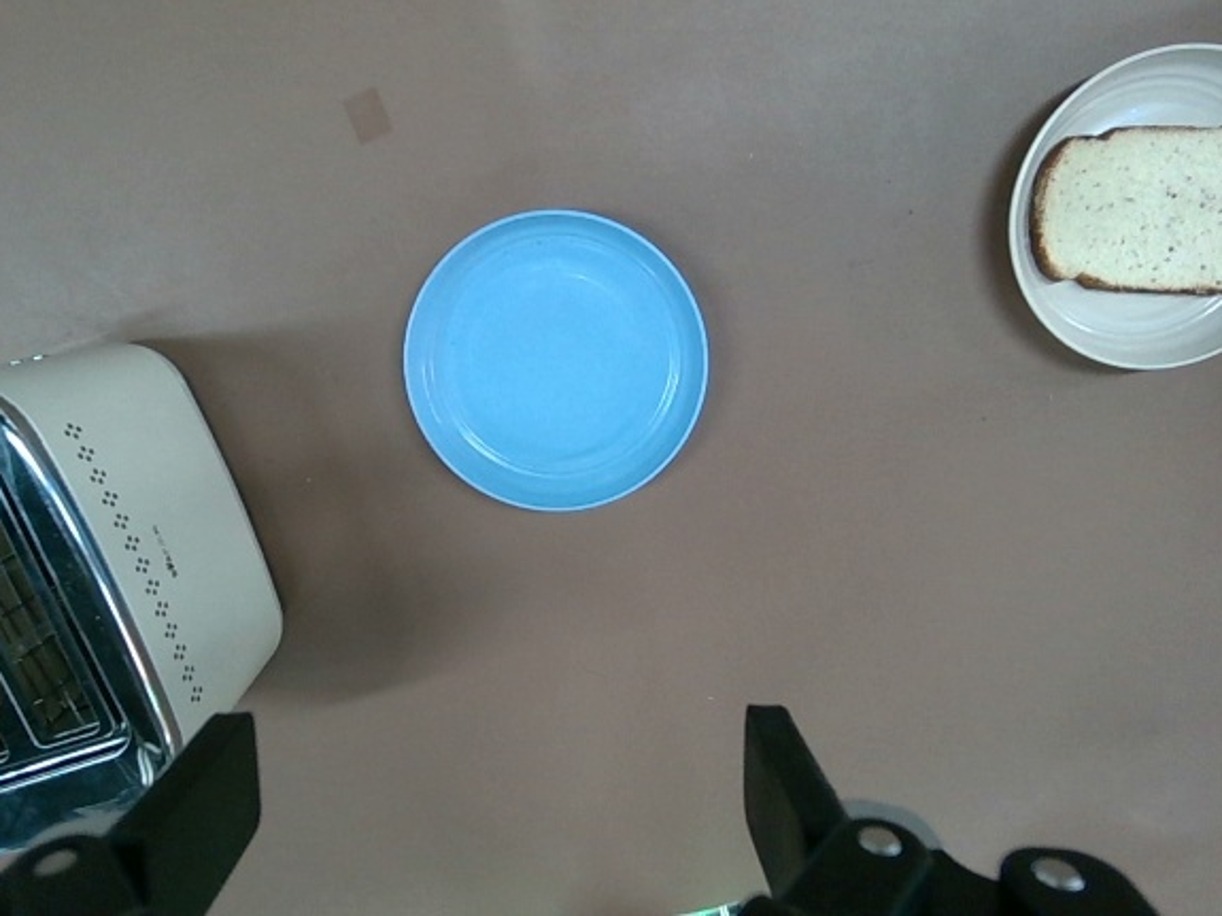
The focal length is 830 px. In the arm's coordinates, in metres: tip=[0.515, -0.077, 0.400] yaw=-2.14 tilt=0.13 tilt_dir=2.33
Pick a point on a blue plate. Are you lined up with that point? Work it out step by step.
Blue plate: pixel (553, 362)
Spot straight below the gripper: (563, 379)
Offset right in the image ≈ -0.006 m
Offset up in the image ≈ 0.013 m
Image right, in the arm's axes = (cos(yaw), sin(yaw)) = (cos(-2.14), sin(-2.14)) = (-0.539, -0.842)
Image up, in the arm's axes = (-sin(yaw), cos(yaw)) = (0.842, -0.539)
Move = offset right * image right + offset up * image up = -0.006 * (-0.539, -0.842) + 0.013 * (0.842, -0.539) = (0.014, -0.002) m
Goal = tip + move = (0.515, -0.077) + (0.014, -0.002) = (0.529, -0.079) m
Length of the move = sqrt(0.014^2 + (-0.002)^2) = 0.014 m
Lined up (within 0.02 m)? 0.014 < 0.02, so yes
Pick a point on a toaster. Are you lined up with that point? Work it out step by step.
Toaster: pixel (130, 513)
Spot straight below the gripper: (563, 379)
Offset right in the image ≈ -0.231 m
Offset up in the image ≈ -0.047 m
Image right, in the arm's axes = (cos(yaw), sin(yaw)) = (cos(-2.14), sin(-2.14)) = (-0.539, -0.842)
Image up, in the arm's axes = (-sin(yaw), cos(yaw)) = (0.842, -0.539)
Move = offset right * image right + offset up * image up = -0.231 * (-0.539, -0.842) + (-0.047) * (0.842, -0.539) = (0.085, 0.220) m
Goal = tip + move = (0.515, -0.077) + (0.085, 0.220) = (0.600, 0.143) m
Length of the move = sqrt(0.085^2 + 0.220^2) = 0.236 m
Lined up (within 0.02 m)? 0.236 >= 0.02, so no
